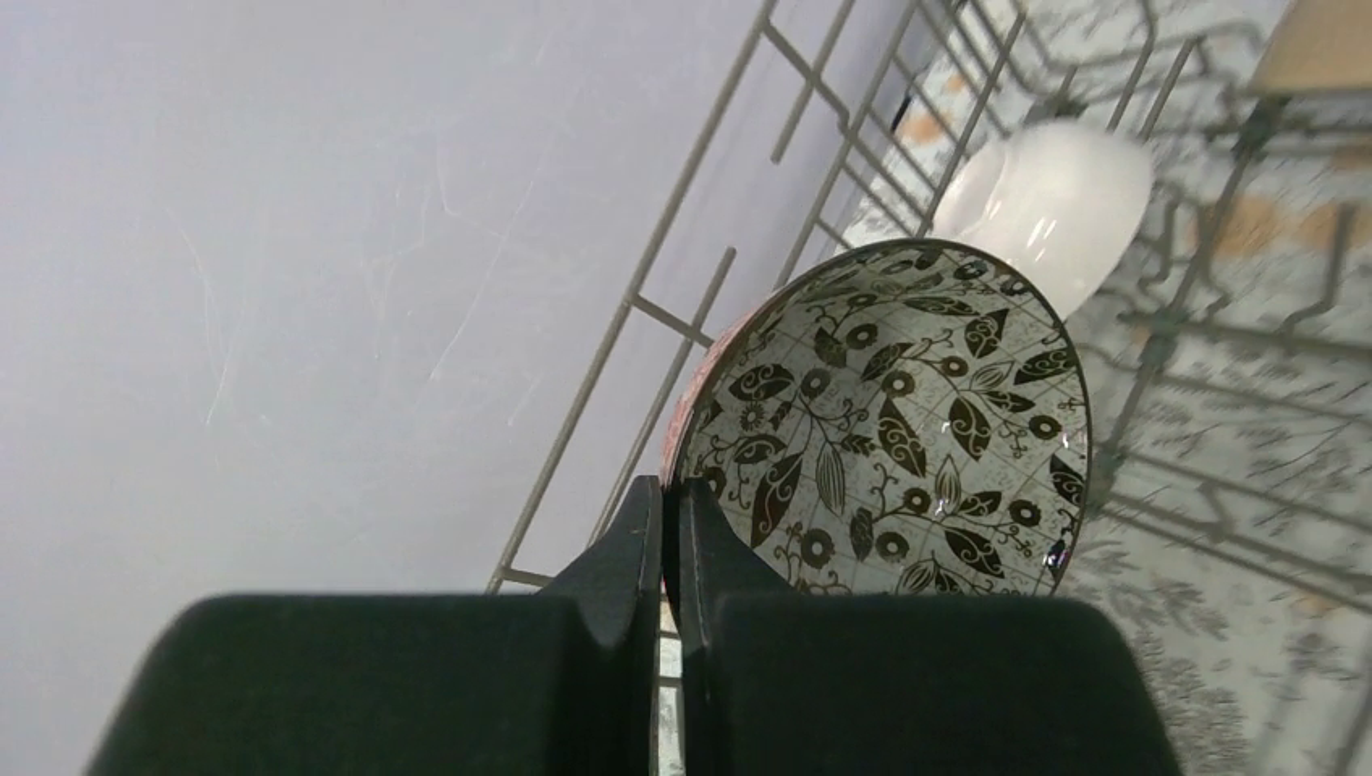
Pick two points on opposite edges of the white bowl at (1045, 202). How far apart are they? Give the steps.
Actual span ≈ 8.1 cm
Edge pixels: (979, 152), (1125, 247)
Span in the image = √((1125 − 979)² + (247 − 152)²) = 174 px
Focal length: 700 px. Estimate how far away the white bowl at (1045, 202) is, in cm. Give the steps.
Distance from the camera = focal length × actual span ÷ span in the image = 700 × 8.1 ÷ 174 = 32.6 cm
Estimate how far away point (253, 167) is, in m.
0.36
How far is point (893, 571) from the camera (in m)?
0.20
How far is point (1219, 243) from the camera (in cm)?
35.2
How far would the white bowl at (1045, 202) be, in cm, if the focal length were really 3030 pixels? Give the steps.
Distance from the camera = focal length × actual span ÷ span in the image = 3030 × 8.1 ÷ 174 = 141.1 cm
